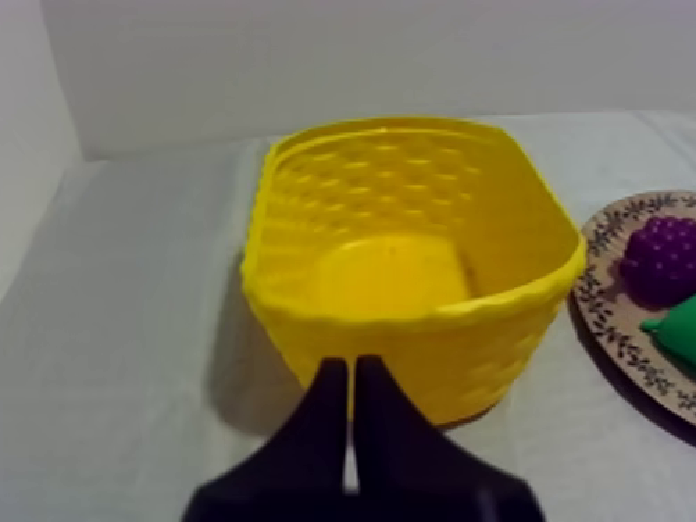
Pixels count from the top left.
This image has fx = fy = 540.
* **the spot at pixel (x=636, y=197) z distance from camera (cm):** 49.6
* **the spot at pixel (x=166, y=447) camera distance (cm):** 32.2
* **camera-to-spot at pixel (x=249, y=117) distance (cm):** 67.6
* **camera-nearest of the spot at pixel (x=502, y=353) and the spot at pixel (x=550, y=81):** spot at pixel (x=502, y=353)
* **nearer item, the spot at pixel (x=243, y=107) vs the spot at pixel (x=25, y=481):** spot at pixel (x=25, y=481)
